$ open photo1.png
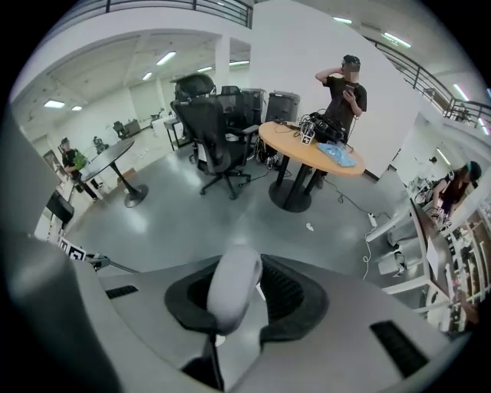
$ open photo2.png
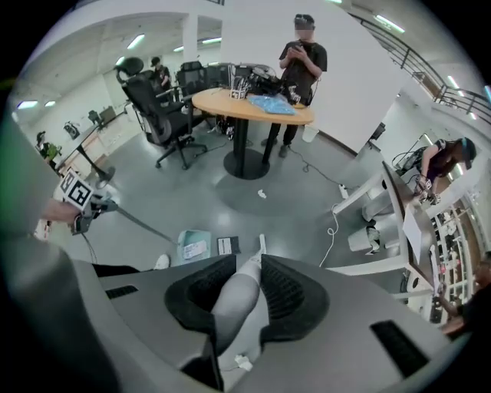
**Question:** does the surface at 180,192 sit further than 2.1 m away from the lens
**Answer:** No

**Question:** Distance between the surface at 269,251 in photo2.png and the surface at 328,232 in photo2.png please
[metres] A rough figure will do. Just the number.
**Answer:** 0.7

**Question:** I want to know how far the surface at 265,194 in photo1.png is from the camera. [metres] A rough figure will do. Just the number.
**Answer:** 1.5

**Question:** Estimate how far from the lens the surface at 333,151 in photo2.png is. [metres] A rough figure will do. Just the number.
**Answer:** 1.9

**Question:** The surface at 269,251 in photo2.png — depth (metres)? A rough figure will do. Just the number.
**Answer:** 0.9

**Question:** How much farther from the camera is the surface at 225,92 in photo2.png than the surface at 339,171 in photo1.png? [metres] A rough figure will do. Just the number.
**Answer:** 0.2

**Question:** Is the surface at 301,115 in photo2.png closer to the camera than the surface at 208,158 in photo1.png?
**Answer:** Yes

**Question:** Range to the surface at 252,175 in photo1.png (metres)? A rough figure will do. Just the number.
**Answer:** 1.7

